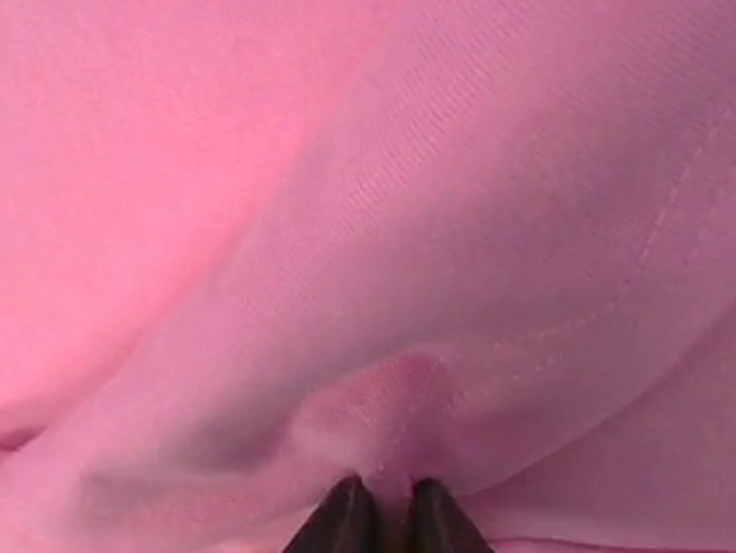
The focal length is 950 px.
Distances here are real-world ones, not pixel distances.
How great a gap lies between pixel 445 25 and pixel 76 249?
0.075 metres

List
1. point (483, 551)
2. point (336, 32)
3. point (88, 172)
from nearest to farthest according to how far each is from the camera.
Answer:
1. point (483, 551)
2. point (336, 32)
3. point (88, 172)

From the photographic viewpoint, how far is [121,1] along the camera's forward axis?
0.141 metres

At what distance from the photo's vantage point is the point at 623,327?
5.31 inches

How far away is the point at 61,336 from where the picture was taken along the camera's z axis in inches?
6.72

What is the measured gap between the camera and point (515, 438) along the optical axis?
5.74 inches

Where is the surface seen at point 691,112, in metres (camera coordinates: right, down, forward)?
(0.040, -0.020, 0.120)

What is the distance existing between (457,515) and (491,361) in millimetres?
27

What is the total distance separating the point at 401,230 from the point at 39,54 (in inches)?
2.46

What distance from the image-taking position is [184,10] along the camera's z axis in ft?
0.455

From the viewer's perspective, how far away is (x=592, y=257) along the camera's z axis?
0.131 m

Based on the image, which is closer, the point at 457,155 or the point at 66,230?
the point at 457,155

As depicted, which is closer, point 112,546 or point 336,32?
point 336,32

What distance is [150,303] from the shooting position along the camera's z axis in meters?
0.162

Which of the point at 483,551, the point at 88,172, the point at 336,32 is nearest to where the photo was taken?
the point at 483,551

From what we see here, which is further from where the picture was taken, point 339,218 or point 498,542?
point 498,542

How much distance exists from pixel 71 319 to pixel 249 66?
0.059m

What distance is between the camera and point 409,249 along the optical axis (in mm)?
134

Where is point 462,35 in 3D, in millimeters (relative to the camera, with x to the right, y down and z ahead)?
(12, -30, 123)

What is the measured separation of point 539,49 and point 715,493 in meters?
0.074

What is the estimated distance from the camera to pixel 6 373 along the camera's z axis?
17.9 centimetres

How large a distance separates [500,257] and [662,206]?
22 millimetres

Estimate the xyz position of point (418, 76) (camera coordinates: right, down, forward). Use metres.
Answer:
(0.007, -0.025, 0.126)
